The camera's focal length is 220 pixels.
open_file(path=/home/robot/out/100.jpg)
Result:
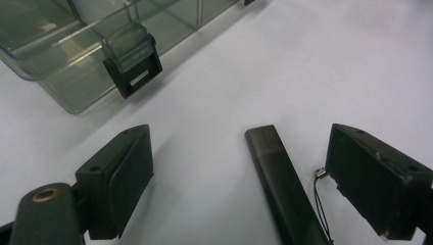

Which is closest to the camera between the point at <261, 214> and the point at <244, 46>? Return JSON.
{"answer": "point at <261, 214>"}
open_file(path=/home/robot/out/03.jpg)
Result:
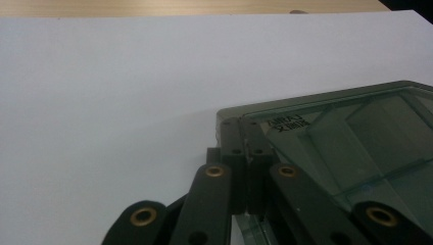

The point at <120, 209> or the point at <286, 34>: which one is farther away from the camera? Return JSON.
{"answer": "point at <286, 34>"}
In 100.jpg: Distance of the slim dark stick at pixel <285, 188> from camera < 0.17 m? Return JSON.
{"answer": true}
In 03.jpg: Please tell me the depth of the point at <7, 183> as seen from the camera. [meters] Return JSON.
{"answer_m": 0.143}
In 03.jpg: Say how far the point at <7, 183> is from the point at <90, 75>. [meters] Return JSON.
{"answer_m": 0.102}
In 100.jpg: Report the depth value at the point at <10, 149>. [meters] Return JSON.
{"answer_m": 0.104}
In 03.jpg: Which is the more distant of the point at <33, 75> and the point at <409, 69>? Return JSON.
{"answer": "point at <409, 69>"}
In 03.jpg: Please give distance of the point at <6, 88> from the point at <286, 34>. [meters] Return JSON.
{"answer_m": 0.308}
